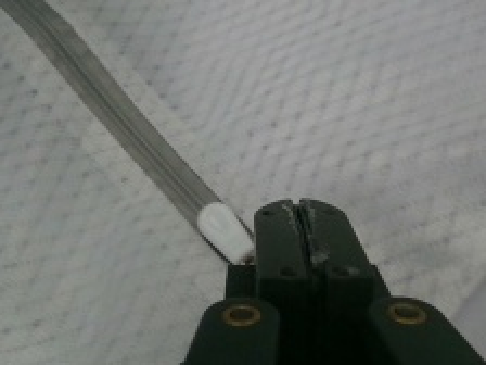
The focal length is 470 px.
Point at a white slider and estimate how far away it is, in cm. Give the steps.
Location: (218, 224)
Endpoints: (213, 246), (239, 219)
Apparent size = sqrt((239 - 213)**2 + (246 - 219)**2) = 37 px
Real size ~ 1.0 cm
Depth = focal length * real size / apparent size = 470 * 1.0 / 37 = 12.7 cm
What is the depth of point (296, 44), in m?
0.158
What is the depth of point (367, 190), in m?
0.133
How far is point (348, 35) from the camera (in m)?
0.154
